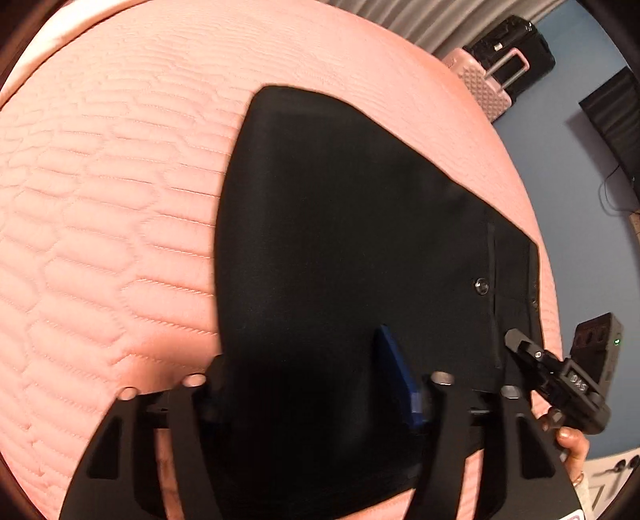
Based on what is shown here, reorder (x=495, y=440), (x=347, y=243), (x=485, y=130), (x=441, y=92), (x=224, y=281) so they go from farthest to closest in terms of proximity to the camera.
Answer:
(x=485, y=130)
(x=441, y=92)
(x=347, y=243)
(x=224, y=281)
(x=495, y=440)

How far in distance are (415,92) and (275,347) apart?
0.36m

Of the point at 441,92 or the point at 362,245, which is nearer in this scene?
the point at 362,245

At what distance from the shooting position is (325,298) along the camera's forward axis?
4.22 inches

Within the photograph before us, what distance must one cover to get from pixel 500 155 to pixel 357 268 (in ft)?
1.80

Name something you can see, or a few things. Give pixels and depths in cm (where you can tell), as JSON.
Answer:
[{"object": "pink suitcase", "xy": [484, 88], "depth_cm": 80.0}, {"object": "salmon quilted bedspread", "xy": [100, 200]}]

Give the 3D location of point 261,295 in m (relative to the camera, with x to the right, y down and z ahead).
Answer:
(-0.024, 0.011, 0.095)

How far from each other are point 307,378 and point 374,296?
50 mm

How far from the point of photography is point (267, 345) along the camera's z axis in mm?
91

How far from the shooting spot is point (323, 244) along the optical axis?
0.11m

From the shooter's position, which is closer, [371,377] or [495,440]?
[495,440]

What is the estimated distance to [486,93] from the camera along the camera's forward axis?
82.1 cm

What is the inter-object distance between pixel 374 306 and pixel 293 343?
0.04 metres

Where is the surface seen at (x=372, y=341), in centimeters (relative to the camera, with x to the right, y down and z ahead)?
(2.3, 3.4, 11.1)

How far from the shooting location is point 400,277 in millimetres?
128

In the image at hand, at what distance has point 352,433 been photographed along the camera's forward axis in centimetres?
9.5

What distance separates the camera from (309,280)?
10.6 cm

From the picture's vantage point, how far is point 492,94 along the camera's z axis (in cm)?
80.9
